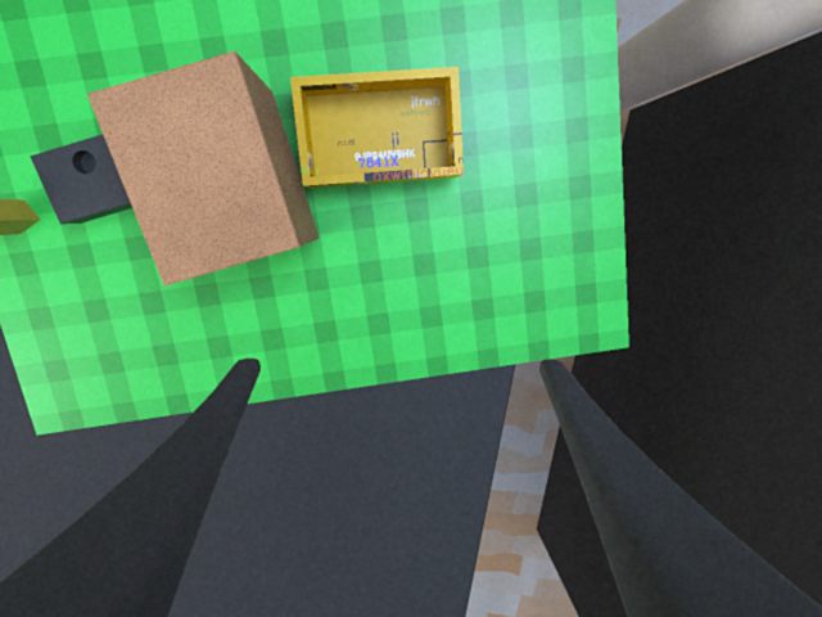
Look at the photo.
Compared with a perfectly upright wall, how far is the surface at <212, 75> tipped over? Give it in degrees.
About 90 degrees.
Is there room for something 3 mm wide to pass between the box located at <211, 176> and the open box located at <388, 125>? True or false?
True.
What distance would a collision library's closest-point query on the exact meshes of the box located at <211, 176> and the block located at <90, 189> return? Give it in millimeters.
About 30 mm.
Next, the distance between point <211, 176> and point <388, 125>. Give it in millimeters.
About 154 mm.
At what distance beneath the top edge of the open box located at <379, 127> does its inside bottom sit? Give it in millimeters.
About 32 mm.
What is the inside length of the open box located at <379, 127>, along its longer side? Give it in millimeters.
About 111 mm.
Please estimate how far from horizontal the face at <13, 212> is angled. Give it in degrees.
About 90 degrees.
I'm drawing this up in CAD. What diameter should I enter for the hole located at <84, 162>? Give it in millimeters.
About 17 mm.
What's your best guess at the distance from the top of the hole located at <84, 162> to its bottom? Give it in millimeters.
About 11 mm.
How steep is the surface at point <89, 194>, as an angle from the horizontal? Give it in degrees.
About 0 degrees.
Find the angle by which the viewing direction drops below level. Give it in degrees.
About 78 degrees.
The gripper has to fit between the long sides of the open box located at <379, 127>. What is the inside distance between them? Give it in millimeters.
About 64 mm.
